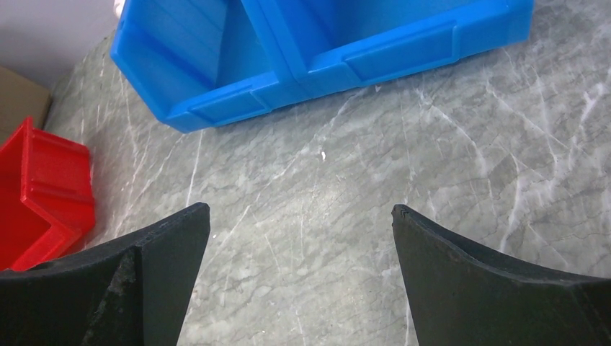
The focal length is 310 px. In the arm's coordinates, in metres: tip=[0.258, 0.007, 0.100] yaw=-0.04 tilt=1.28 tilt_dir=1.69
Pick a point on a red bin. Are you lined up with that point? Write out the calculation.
Red bin: pixel (47, 216)
Spot straight below the gripper: (365, 239)
Error right in the image ≈ -0.346 m
Error up in the image ≈ 0.039 m
Image right, in the arm's axes = (cos(yaw), sin(yaw)) = (cos(-0.04), sin(-0.04)) = (0.999, -0.040)
Image up, in the arm's axes = (-sin(yaw), cos(yaw)) = (0.040, 0.999)
Move = error right * image right + error up * image up = -0.346 * (0.999, -0.040) + 0.039 * (0.040, 0.999) = (-0.344, 0.053) m
New position = tip + move = (0.258, 0.007) + (-0.344, 0.053) = (-0.086, 0.060) m
Distance to move = sqrt((-0.344)^2 + 0.053^2) = 0.348 m
Lined up (within 0.02 m)? 0.348 >= 0.02, so no
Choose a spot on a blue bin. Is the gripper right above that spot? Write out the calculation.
Blue bin: pixel (189, 57)
Spot straight below the gripper: (365, 239)
Error right in the image ≈ -0.169 m
Error up in the image ≈ 0.198 m
Image right, in the arm's axes = (cos(yaw), sin(yaw)) = (cos(-0.04), sin(-0.04)) = (0.999, -0.040)
Image up, in the arm's axes = (-sin(yaw), cos(yaw)) = (0.040, 0.999)
Move = error right * image right + error up * image up = -0.169 * (0.999, -0.040) + 0.198 * (0.040, 0.999) = (-0.161, 0.205) m
New position = tip + move = (0.258, 0.007) + (-0.161, 0.205) = (0.097, 0.212) m
Distance to move = sqrt((-0.161)^2 + 0.205^2) = 0.261 m
Lined up (within 0.02 m)? 0.261 >= 0.02, so no
